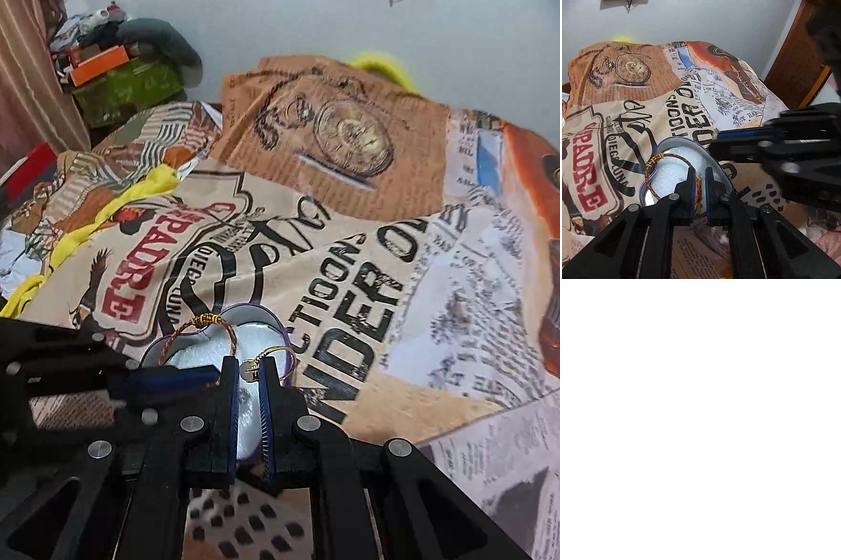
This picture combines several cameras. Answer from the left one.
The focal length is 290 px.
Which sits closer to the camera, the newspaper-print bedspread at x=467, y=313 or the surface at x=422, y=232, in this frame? the newspaper-print bedspread at x=467, y=313
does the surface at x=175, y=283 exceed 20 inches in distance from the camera no
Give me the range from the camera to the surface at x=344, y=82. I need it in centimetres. approximately 40.8 centimetres
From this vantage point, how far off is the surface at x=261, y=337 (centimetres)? approximately 19.0 centimetres
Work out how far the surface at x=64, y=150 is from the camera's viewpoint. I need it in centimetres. approximately 120.9 centimetres
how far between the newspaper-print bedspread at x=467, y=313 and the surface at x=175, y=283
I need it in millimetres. approximately 239 millimetres
